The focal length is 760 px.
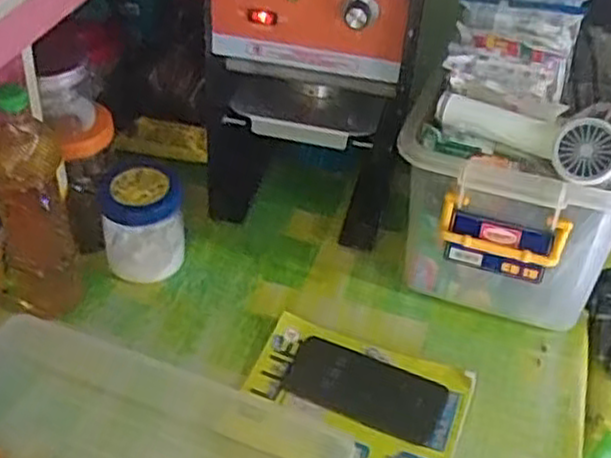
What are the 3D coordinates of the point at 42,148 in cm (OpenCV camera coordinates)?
(-25.0, -7.6, 71.0)

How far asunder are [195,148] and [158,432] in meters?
0.428

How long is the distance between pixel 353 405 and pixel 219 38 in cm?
40.6

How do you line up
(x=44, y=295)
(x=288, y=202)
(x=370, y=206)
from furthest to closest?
1. (x=288, y=202)
2. (x=370, y=206)
3. (x=44, y=295)

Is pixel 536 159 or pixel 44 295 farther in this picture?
pixel 44 295

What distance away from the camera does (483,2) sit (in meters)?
0.893

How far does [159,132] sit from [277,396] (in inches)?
17.34

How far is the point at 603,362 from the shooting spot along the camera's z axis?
2.666 feet

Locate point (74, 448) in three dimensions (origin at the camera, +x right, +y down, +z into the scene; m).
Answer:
(-0.213, 0.202, 0.690)

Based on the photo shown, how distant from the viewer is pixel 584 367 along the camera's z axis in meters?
0.796

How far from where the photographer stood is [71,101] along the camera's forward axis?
0.793 meters

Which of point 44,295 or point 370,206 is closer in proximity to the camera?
point 44,295

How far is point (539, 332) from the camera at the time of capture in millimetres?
826

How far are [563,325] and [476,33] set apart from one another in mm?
335

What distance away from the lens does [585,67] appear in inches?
36.45

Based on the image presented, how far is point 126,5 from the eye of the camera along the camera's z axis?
39.67 inches

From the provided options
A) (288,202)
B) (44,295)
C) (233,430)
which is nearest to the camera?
(233,430)

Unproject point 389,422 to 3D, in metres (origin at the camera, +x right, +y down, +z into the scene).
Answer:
(0.080, 0.185, 0.727)

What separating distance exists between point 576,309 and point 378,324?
207mm

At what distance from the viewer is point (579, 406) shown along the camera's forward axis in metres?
0.760

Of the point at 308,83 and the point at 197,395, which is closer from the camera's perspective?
the point at 197,395

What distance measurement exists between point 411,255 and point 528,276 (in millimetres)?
124

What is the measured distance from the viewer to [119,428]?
27.91 inches
